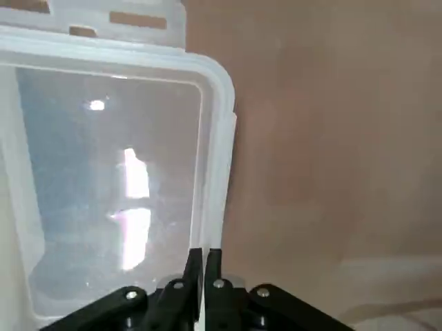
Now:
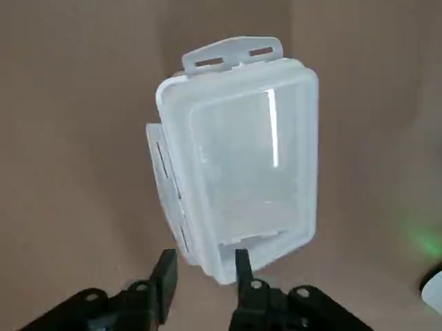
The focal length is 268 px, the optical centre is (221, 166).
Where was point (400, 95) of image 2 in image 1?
[248, 163]
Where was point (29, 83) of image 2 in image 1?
out of view
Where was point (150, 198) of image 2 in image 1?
out of view
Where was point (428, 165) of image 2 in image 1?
[291, 266]
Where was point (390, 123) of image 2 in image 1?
[235, 199]
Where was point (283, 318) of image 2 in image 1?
on the gripper
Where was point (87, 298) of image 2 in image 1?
on the gripper
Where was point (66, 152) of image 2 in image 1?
out of view
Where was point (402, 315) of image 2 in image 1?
out of view
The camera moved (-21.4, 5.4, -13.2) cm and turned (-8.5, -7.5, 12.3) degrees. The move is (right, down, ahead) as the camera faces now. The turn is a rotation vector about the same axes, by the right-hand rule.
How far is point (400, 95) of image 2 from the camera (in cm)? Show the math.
Match in image 1: (248, 163)
Lens distortion: small
Without the rotation = (248, 163) rotated by (8.5, 7.5, -12.3) degrees = (279, 113)
Parallax in x = 279 − 400 = -121 px
Pixels from centre = 279 − 221 = 58 px
Depth = (focal length × move right − pixels from centre × move ahead) ÷ parallax = (268 × (-21.4) − 58 × (-13.2)) ÷ (-121) = (-5735.2 − (-765.6)) ÷ (-121) = -4969.6 ÷ (-121) = 41.1 cm
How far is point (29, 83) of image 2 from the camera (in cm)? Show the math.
Match in image 1: out of view, so can't triangulate
Depth ≈ 34.1 cm
